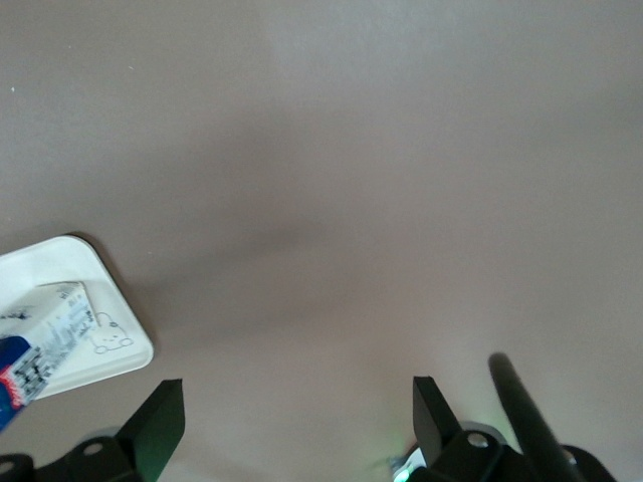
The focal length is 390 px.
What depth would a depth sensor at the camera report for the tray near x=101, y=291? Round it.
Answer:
53 centimeters
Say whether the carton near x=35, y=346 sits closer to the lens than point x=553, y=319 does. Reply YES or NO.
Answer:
YES
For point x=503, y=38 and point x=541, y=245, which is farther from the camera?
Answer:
point x=541, y=245
